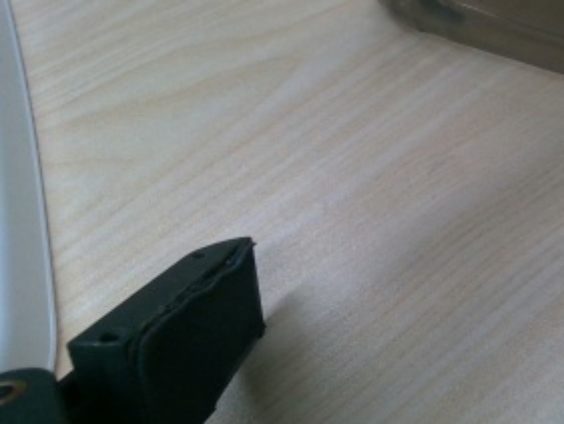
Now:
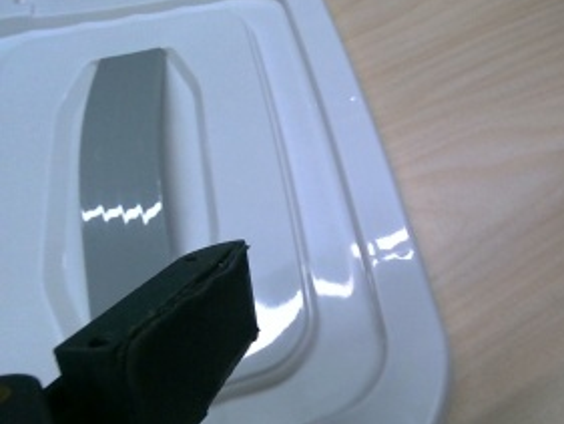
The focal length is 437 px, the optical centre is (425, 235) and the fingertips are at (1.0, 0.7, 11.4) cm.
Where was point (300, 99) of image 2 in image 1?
out of view
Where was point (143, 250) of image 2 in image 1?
out of view
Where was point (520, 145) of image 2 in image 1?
[218, 60]
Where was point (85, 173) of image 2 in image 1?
out of view
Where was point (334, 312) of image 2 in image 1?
out of view
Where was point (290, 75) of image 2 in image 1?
out of view
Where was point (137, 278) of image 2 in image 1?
out of view
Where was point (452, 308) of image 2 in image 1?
[79, 285]
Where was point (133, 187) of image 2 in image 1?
out of view
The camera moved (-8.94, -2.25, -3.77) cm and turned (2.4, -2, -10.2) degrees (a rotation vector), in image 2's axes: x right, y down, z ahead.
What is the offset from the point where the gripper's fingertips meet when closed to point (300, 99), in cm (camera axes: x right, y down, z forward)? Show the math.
In image 1: out of view, so can't triangulate
Depth by eye ≈ 18.1 cm
Right of the camera = (x − centre x) × depth ÷ focal length = (300 − 425) × 18.1 ÷ 437 = -5.2 cm
Down from the camera = (y − centre y) × depth ÷ focal length = (99 − 235) × 18.1 ÷ 437 = -5.6 cm
From the fingertips = (right, down, depth) − fingertips = (-5.2, -5.6, 18.1) − (1.0, 0.7, 11.4) = (-6.2, -6.3, 6.7) cm
Would closing now pinch that exact spot? no
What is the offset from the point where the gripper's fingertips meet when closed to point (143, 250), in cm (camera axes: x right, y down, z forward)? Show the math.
In image 1: out of view, so can't triangulate
Depth by eye ≈ 13.4 cm
Right of the camera = (x − centre x) × depth ÷ focal length = (143 − 425) × 13.4 ÷ 437 = -8.6 cm
Down from the camera = (y − centre y) × depth ÷ focal length = (250 − 235) × 13.4 ÷ 437 = 0.5 cm
From the fingertips = (right, down, depth) − fingertips = (-8.6, 0.5, 13.4) − (1.0, 0.7, 11.4) = (-9.6, -0.2, 2.0) cm
Would closing now pinch that exact spot? no
